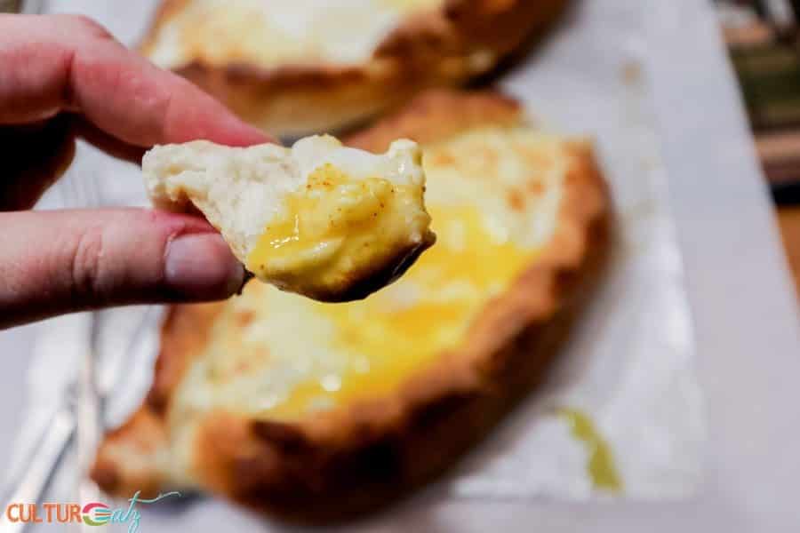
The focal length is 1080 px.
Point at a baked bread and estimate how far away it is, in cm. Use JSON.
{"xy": [385, 348], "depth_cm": 34.1}
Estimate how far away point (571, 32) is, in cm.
45.5
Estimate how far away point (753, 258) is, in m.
0.39
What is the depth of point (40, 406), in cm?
36.7
